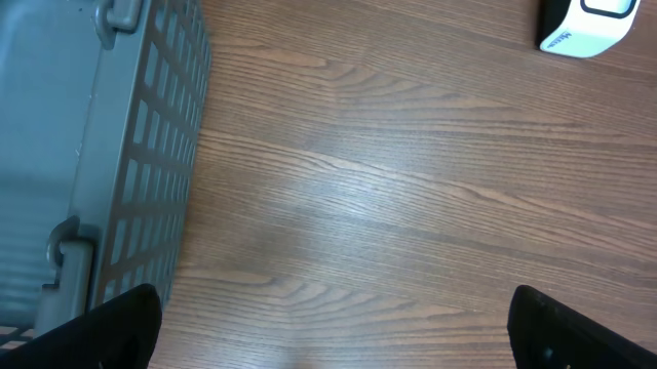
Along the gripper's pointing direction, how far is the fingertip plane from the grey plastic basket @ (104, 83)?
about 9.4 cm

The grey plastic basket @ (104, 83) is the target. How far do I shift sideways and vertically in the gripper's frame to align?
left by 10.9 cm, up by 4.6 cm

